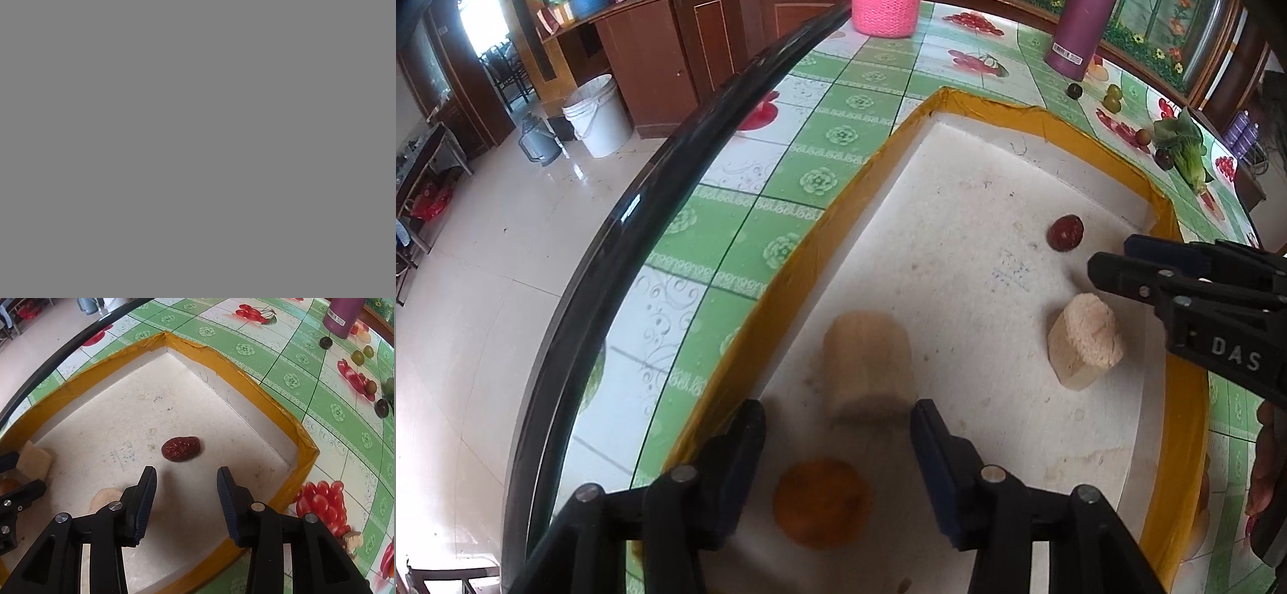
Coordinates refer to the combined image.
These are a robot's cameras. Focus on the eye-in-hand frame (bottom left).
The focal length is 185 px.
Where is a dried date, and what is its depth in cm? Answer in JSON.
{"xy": [181, 448], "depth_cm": 13.7}
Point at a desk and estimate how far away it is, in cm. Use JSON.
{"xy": [246, 349], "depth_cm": 20.4}
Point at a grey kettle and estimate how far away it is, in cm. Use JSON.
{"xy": [86, 301], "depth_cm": 158.5}
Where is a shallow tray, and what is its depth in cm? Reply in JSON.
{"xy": [304, 451], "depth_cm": 10.6}
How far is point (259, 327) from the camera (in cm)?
22.8
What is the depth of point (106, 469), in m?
0.145
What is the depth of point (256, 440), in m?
0.149
